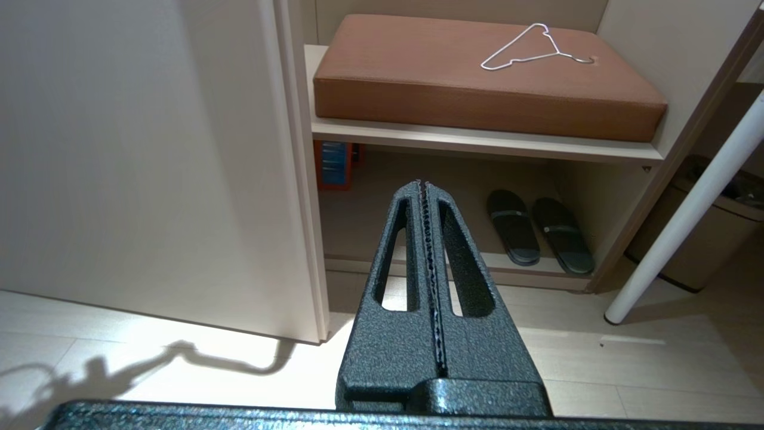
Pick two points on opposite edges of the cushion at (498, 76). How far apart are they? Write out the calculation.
True size ≈ 66.5 cm
Opposite edges: (321, 63), (655, 89)
Size in pixels = √((655 − 321)² + (89 − 63)²) = 335 px
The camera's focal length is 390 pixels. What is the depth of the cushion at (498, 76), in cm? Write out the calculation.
Distance from the camera = focal length × true size / size in pixels = 390 × 66.5 / 335 = 77.4 cm
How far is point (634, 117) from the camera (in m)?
0.74
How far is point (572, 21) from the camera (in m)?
1.04
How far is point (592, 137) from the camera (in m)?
0.78
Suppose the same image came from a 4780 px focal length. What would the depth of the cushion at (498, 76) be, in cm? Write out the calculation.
Distance from the camera = focal length × true size / size in pixels = 4780 × 66.5 / 335 = 948.9 cm
